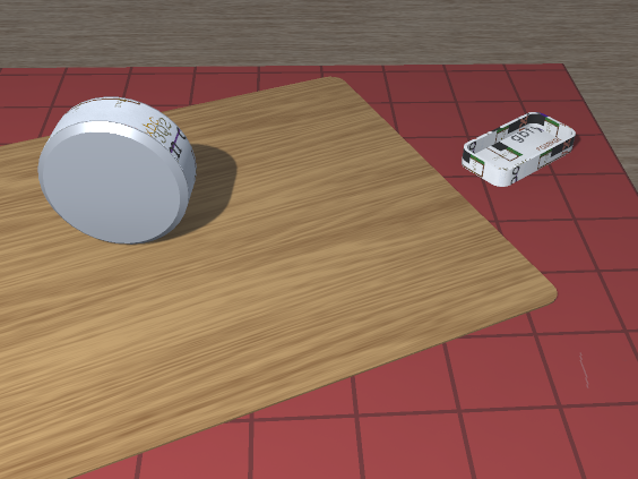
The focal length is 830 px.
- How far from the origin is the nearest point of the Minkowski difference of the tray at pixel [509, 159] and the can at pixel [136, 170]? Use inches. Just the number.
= 7.4
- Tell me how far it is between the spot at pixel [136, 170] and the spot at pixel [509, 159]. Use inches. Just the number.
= 10.4
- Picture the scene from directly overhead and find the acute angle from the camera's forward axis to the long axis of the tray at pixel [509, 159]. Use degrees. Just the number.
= 51
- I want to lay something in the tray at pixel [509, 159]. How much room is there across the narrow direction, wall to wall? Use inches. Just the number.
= 1.5
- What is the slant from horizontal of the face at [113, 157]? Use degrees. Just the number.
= 90
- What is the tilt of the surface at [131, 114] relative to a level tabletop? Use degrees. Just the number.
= 19
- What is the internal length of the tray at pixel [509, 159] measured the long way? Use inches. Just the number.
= 3.1
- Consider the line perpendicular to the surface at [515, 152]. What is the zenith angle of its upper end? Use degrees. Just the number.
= 0
